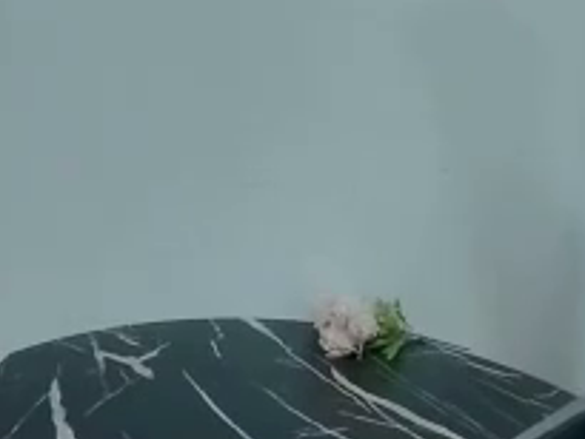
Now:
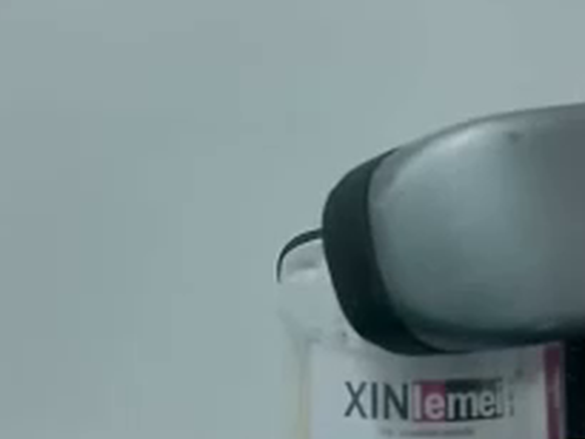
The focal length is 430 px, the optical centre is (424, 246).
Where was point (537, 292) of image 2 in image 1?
moved
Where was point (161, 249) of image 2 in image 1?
[56, 57]
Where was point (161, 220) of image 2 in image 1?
[61, 24]
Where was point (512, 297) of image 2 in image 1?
moved
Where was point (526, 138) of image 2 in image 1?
moved
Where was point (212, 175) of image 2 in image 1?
out of view
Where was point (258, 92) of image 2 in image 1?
out of view
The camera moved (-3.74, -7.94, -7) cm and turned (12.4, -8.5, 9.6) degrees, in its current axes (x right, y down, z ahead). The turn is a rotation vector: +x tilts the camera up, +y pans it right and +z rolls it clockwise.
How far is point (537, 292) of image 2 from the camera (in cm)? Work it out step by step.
Same point in image 1: it moved, so can't triangulate
Depth ≈ 4.8 cm
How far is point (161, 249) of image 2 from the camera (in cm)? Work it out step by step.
Same point in image 1: (56, 57)
Lens distortion: too large to triangulate
Depth ≈ 68.5 cm
